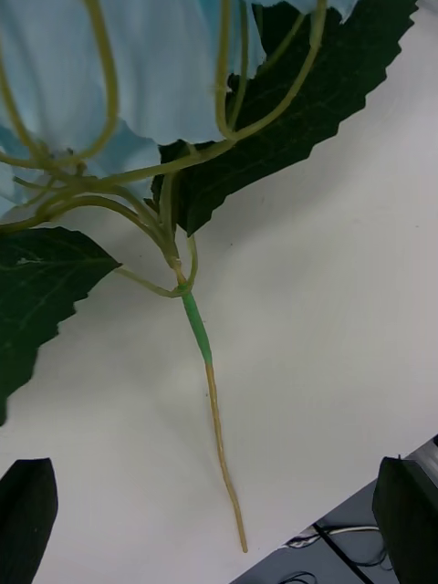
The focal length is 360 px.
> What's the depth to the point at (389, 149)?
The point at (389, 149) sits about 0.148m away.
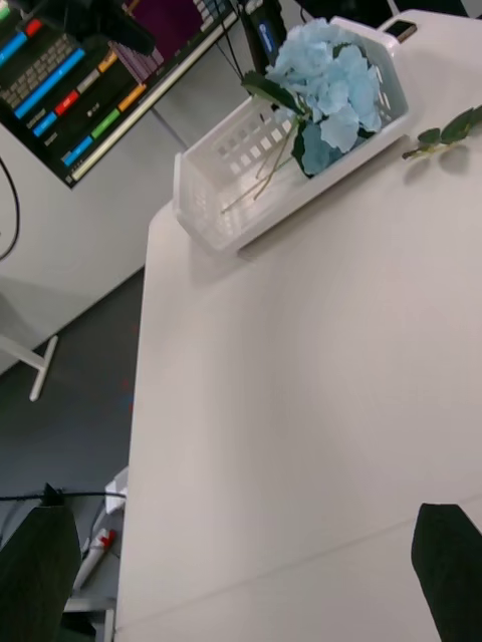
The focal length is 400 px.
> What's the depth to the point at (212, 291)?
The point at (212, 291) sits about 0.640m away.
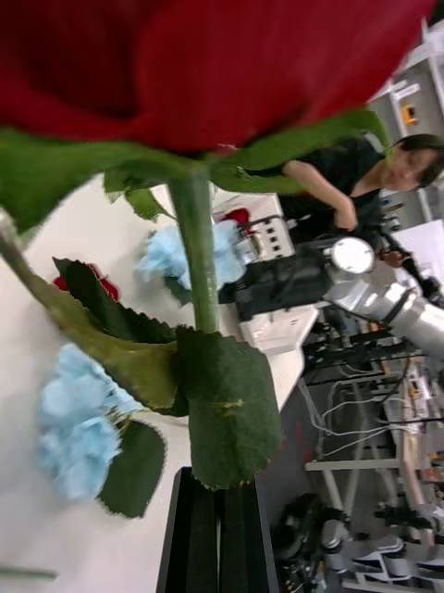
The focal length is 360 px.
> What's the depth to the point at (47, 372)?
The point at (47, 372) sits about 0.408m away.
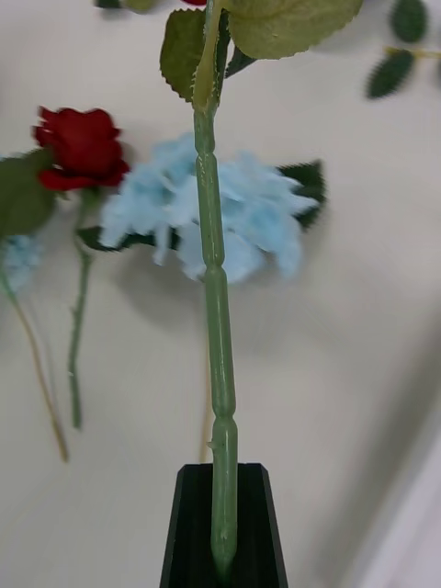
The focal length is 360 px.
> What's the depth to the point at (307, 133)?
The point at (307, 133) sits about 0.321m away.
